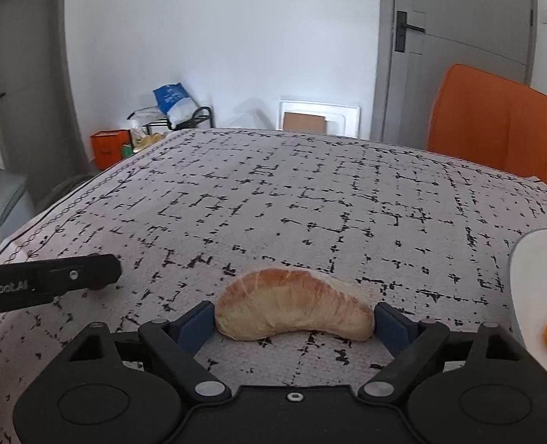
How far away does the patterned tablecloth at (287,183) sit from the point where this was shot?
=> ~280 mm.
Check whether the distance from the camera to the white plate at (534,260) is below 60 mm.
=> No.
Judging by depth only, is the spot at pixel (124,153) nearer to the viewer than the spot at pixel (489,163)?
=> No.
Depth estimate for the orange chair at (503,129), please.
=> ~485 mm.
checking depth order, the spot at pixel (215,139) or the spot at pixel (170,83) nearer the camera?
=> The spot at pixel (215,139).
